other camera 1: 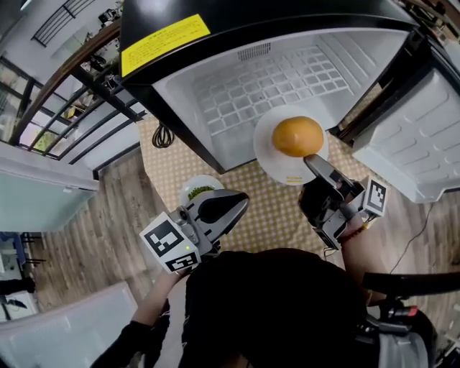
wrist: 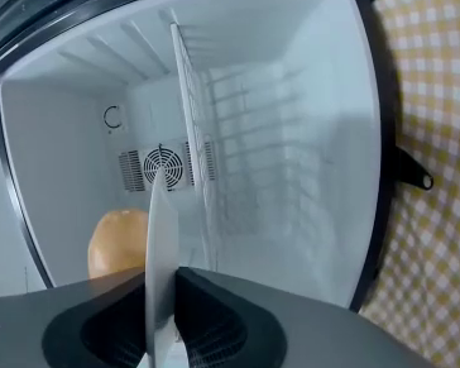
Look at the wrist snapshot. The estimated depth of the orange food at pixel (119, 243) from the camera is 4.0 inches.
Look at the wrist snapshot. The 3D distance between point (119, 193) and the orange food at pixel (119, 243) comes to 12.6 inches.
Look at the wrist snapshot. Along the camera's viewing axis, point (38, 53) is 4.3 inches out.
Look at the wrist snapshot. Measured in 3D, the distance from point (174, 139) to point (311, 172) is 9.6 inches.
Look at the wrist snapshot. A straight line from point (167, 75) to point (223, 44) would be 4.9 inches long.
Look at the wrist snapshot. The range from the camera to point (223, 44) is 9.0 inches.
